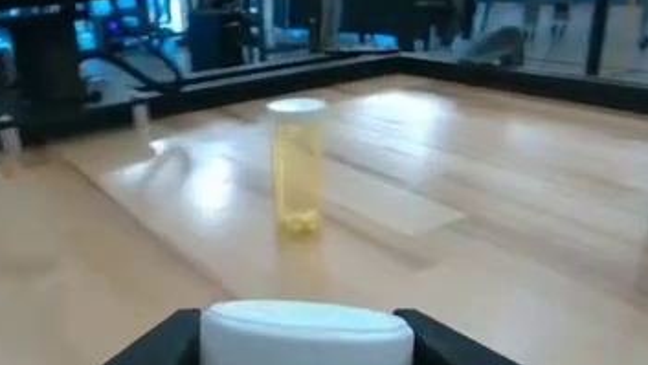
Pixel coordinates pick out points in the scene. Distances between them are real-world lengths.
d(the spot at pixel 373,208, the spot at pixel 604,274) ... 0.11 metres
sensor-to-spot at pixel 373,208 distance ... 0.32 metres
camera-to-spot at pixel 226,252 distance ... 0.27 metres
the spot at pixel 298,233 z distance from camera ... 0.29 metres
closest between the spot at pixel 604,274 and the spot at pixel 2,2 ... the spot at pixel 604,274
